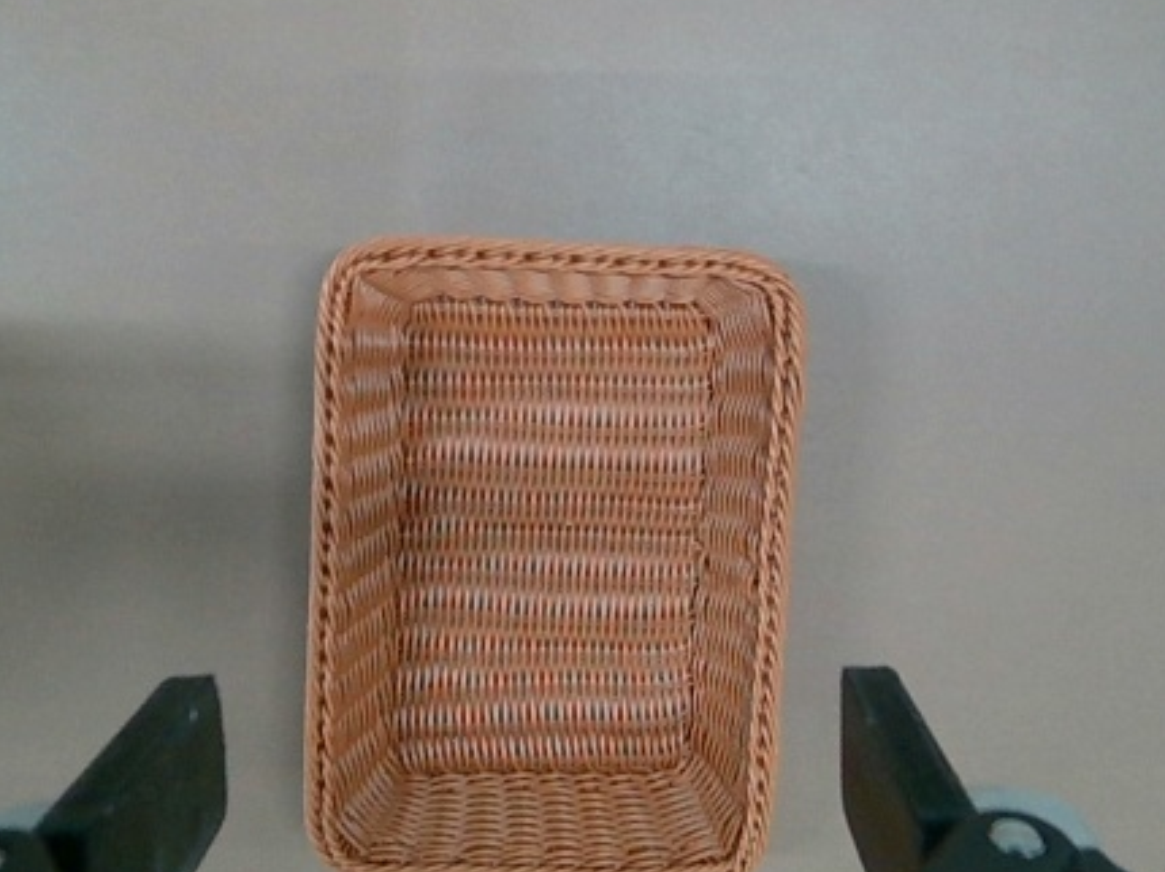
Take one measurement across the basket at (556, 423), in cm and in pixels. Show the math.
Real size: about 24.3 cm
Edges: (316, 559), (788, 573)
Size in the image = sqrt((788 - 316)^2 + (573 - 559)^2) = 472 px
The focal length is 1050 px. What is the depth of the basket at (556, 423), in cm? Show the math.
Distance from the camera = focal length * real size / size in the image = 1050 * 24.3 / 472 = 54.1 cm
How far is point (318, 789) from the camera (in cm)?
54.5
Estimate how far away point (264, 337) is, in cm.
58.6
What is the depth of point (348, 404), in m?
0.546
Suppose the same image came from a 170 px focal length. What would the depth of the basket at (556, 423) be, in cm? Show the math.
Distance from the camera = focal length * real size / size in the image = 170 * 24.3 / 472 = 8.8 cm
